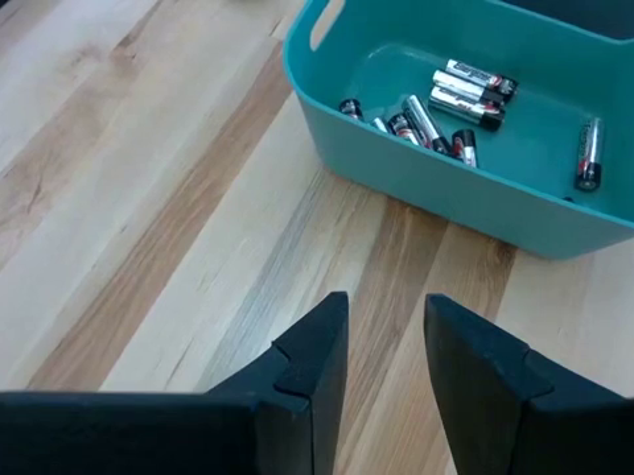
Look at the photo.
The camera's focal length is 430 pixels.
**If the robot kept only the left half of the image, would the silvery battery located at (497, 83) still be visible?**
No.

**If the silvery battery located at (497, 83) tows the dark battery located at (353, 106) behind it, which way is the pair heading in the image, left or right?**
Right.

